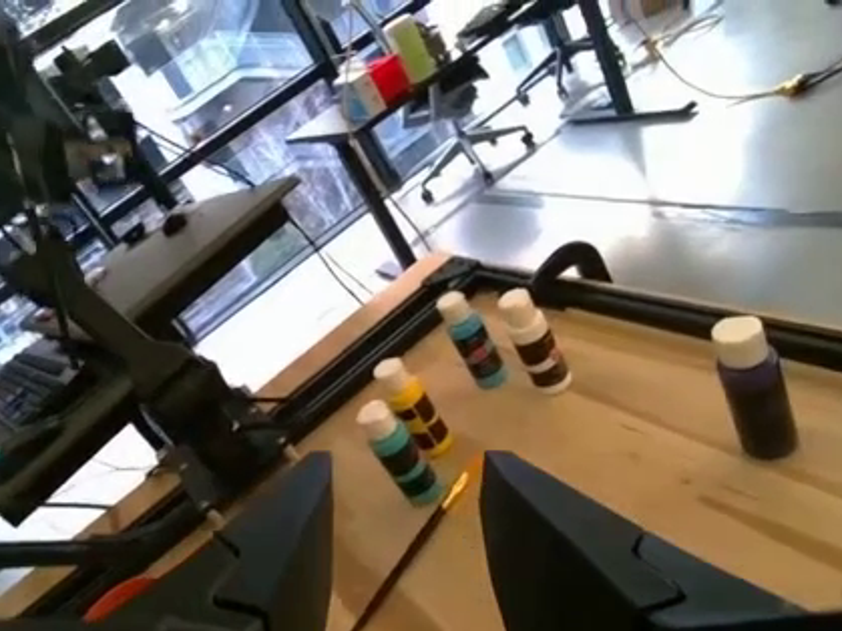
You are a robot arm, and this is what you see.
Question for the scene: gripper goes 50 centimetres ahead in its facing direction — is the dark bottle at column 750, row 370 still beyond it? (yes/no)
no
How far to the side of the end effector does the dark bottle at column 750, row 370 lie in centimetres? A rough figure will do.
right: 23 centimetres
